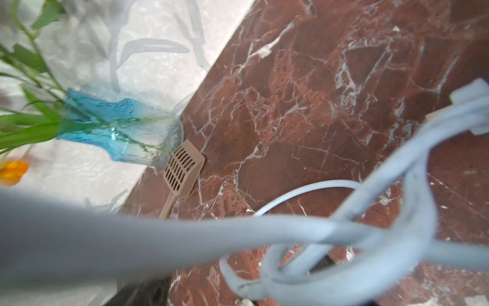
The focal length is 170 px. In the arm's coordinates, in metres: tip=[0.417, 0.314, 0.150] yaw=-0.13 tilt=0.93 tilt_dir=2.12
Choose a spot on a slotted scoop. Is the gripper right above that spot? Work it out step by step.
Slotted scoop: pixel (186, 163)
Spot straight below the gripper: (317, 222)
Gap right in the image ≈ -0.234 m
Gap up in the image ≈ 0.083 m
Image right, in the arm's axes = (cos(yaw), sin(yaw)) = (cos(-0.13), sin(-0.13)) = (0.992, -0.130)
Image up, in the arm's axes = (-sin(yaw), cos(yaw)) = (0.130, 0.992)
Move = gap right * image right + gap up * image up = -0.234 * (0.992, -0.130) + 0.083 * (0.130, 0.992) = (-0.221, 0.113) m
Goal = tip + move = (0.417, 0.314) + (-0.221, 0.113) = (0.196, 0.427) m
Length of the move = sqrt((-0.221)^2 + 0.113^2) = 0.248 m
Lined up (within 0.02 m)? 0.248 >= 0.02, so no
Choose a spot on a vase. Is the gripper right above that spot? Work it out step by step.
Vase: pixel (138, 132)
Spot straight below the gripper: (317, 222)
Gap right in the image ≈ -0.297 m
Gap up in the image ≈ 0.138 m
Image right, in the arm's axes = (cos(yaw), sin(yaw)) = (cos(-0.13), sin(-0.13)) = (0.992, -0.130)
Image up, in the arm's axes = (-sin(yaw), cos(yaw)) = (0.130, 0.992)
Move = gap right * image right + gap up * image up = -0.297 * (0.992, -0.130) + 0.138 * (0.130, 0.992) = (-0.277, 0.176) m
Goal = tip + move = (0.417, 0.314) + (-0.277, 0.176) = (0.140, 0.490) m
Length of the move = sqrt((-0.277)^2 + 0.176^2) = 0.328 m
Lined up (within 0.02 m)? 0.328 >= 0.02, so no
